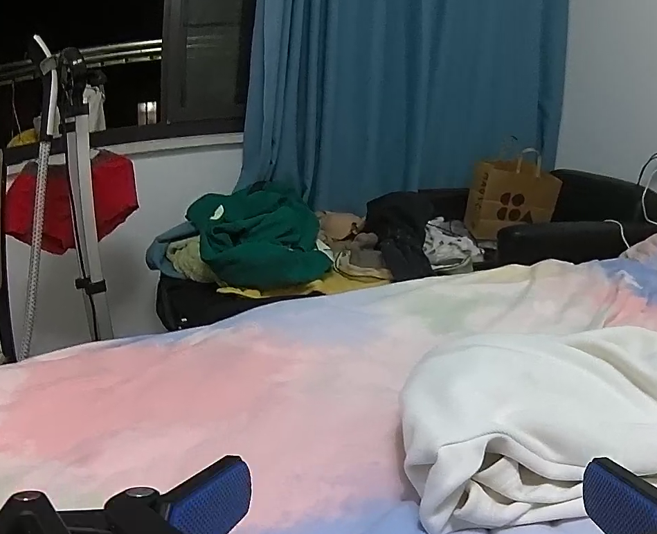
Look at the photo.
How far away does the folded white garment located at [572, 409] sit from the point where this was shot? Reply in plain English. Not visible? Then just say 'absent'.
Answer:
Around 0.42m.
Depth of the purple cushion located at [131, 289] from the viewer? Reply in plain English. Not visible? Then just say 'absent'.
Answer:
absent
